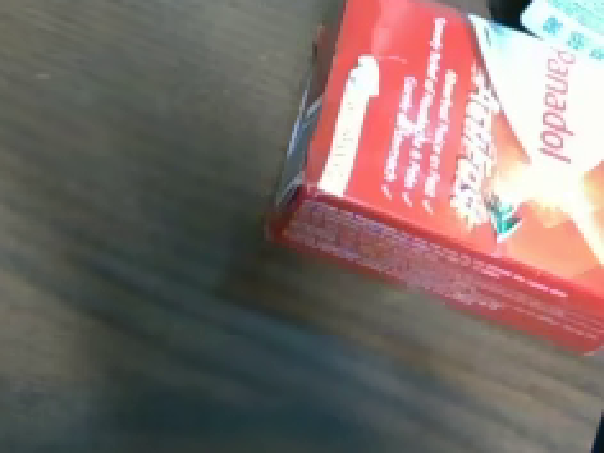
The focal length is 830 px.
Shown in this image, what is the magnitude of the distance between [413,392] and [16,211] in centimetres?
10.6

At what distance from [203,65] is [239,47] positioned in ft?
0.043

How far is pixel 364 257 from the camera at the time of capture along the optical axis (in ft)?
0.691

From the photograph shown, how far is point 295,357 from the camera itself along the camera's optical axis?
0.205 m

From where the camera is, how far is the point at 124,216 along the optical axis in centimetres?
20.6

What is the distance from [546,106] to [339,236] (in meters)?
0.063

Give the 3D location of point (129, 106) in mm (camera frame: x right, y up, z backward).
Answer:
(-47, 32, -219)

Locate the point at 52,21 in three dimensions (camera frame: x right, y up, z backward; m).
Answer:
(-0.070, 0.057, -0.223)

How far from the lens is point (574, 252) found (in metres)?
0.204

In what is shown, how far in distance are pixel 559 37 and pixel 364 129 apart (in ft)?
0.295

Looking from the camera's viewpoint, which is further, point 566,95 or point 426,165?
point 566,95

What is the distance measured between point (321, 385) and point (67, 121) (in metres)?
0.092

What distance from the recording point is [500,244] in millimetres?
199

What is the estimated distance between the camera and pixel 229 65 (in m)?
0.235

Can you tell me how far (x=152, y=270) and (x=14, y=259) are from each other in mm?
33

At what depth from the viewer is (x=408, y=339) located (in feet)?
0.711

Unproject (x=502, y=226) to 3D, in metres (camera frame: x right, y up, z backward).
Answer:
(0.045, 0.001, -0.201)

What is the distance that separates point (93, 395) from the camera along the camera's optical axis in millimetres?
186

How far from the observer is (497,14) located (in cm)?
27.6
